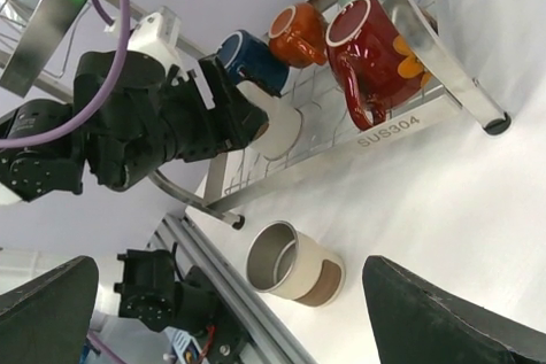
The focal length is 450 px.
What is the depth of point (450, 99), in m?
0.388
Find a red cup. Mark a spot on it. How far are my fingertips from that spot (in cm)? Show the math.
Where the fingertips would meet: pixel (228, 263), depth ≈ 14.9 cm
Red cup: pixel (379, 77), depth ≈ 42.9 cm
Forward = object depth - fingertip depth = 42.9 - 14.9 = 28.0 cm
Right of the fingertips ≈ 13.7 cm
Down from the fingertips ≈ -14.0 cm
Distance = √(forward² + right² + down²) = √(28.0² + 13.7² + (-14.0)²) = 34.2 cm
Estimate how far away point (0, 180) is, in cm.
37.1
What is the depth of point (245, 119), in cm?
46.9
